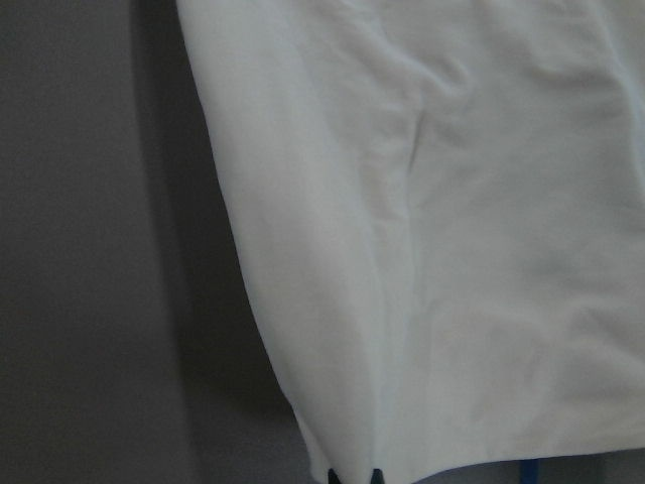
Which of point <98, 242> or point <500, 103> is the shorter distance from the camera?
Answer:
point <98, 242>
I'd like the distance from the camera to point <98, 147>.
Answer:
16 cm
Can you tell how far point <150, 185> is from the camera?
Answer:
17 cm
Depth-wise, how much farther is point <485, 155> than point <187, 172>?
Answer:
4 cm
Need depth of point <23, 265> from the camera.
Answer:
16 cm
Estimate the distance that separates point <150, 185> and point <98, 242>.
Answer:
3 cm
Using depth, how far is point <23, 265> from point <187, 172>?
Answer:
6 cm
